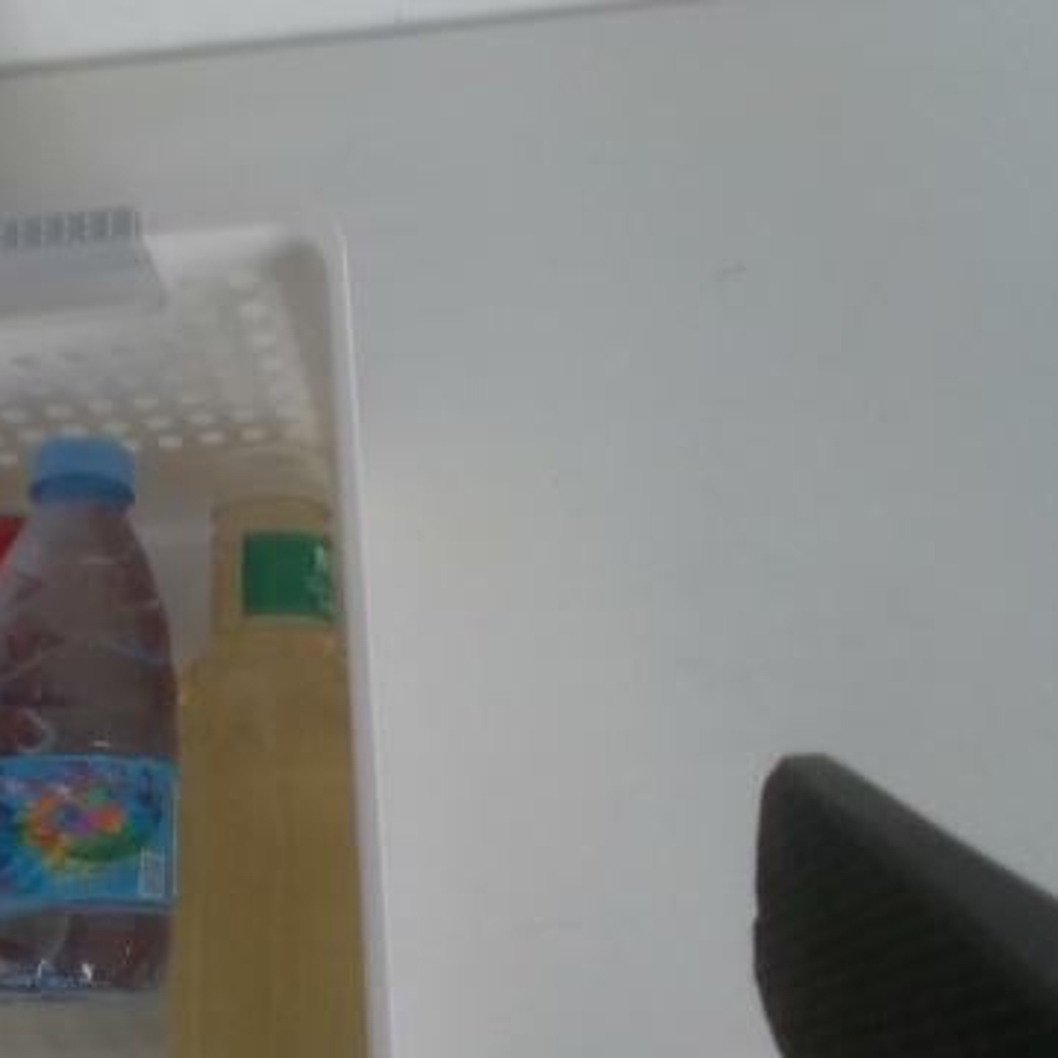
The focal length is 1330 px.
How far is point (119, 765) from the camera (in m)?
0.351
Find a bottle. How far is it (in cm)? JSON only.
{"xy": [60, 818], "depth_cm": 33.9}
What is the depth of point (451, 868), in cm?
42.0
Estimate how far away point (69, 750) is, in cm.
34.7
